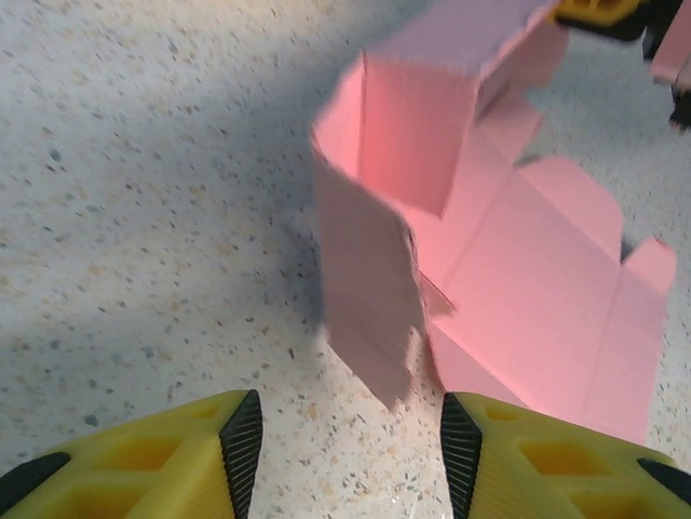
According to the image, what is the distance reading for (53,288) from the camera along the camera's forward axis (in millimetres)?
149

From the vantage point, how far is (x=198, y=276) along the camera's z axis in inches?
6.76

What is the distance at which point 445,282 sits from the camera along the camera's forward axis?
22.2 centimetres

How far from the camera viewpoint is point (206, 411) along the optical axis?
0.08 meters

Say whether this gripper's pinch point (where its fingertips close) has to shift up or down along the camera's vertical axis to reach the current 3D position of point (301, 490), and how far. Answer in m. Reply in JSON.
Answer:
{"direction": "down", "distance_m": 0.051}

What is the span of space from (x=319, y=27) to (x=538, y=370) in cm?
24.4

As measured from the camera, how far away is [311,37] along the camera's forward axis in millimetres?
261

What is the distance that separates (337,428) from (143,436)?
11.1cm

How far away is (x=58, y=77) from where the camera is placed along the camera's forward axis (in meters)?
0.18

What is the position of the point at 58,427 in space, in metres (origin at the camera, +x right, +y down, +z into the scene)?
(-0.092, 0.054, 0.133)

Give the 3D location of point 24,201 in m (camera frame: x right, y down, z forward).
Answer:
(-0.121, -0.022, 0.157)

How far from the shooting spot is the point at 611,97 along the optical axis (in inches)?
15.80

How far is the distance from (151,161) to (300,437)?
13.3cm

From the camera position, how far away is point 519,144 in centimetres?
30.2

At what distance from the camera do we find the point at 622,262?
0.967 ft

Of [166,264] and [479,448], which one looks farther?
[166,264]

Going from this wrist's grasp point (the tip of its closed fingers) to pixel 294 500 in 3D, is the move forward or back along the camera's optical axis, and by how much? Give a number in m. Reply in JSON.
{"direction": "forward", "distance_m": 0.059}

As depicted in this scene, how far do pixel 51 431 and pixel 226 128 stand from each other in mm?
146

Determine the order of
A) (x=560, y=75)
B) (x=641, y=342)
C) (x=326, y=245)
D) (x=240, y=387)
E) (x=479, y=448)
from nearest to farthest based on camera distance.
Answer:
(x=479, y=448) → (x=326, y=245) → (x=240, y=387) → (x=641, y=342) → (x=560, y=75)

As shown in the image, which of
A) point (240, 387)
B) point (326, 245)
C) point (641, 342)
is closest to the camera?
point (326, 245)

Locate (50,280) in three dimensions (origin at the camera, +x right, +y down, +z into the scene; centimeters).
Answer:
(-10.6, 0.8, 14.9)

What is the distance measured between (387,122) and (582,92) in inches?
13.23

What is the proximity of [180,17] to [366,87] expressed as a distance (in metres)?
0.15

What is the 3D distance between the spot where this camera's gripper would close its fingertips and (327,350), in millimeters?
89

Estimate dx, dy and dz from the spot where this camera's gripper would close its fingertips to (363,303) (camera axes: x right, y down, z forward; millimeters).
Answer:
(4, -21, 35)

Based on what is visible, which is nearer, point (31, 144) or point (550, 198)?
point (31, 144)

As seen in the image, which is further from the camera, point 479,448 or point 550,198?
point 550,198
